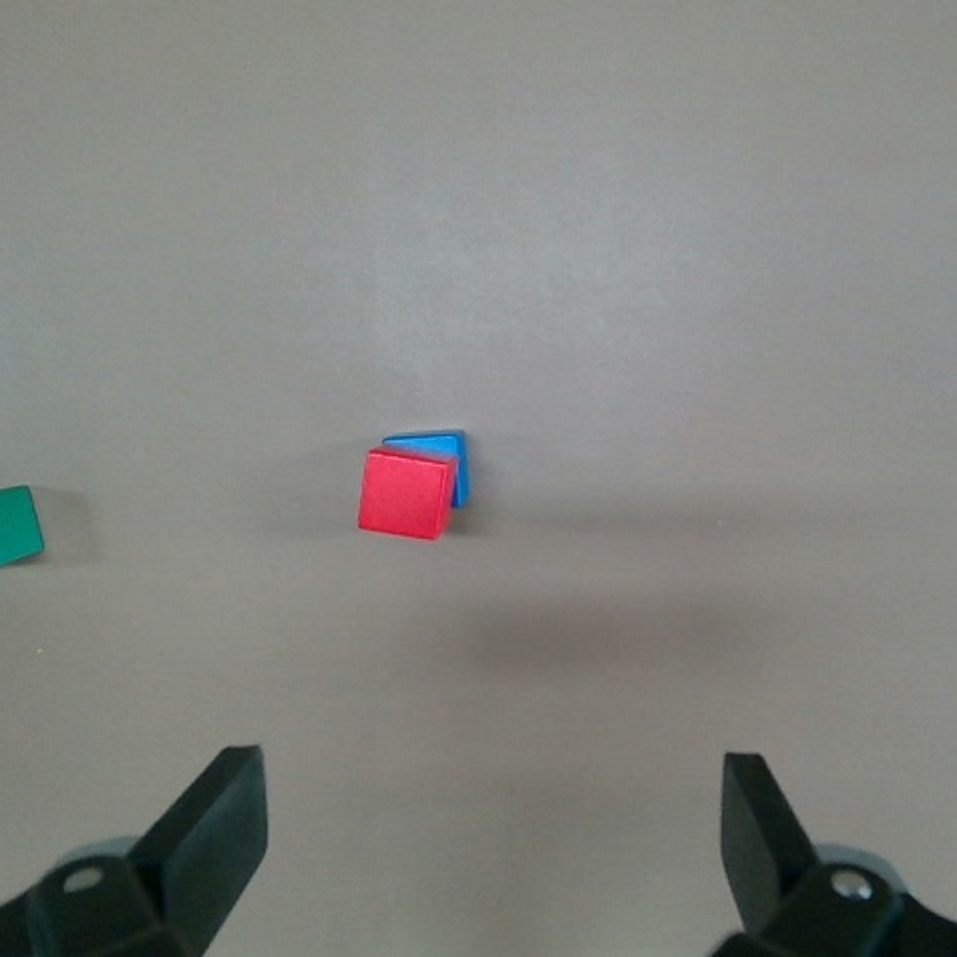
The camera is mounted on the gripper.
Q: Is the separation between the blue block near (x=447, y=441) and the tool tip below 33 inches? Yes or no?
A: yes
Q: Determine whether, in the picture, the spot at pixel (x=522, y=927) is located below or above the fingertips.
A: below
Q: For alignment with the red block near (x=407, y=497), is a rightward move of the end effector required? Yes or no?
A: no
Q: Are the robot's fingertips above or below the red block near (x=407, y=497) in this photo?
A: below
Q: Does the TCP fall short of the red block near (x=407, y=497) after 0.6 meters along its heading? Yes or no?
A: no
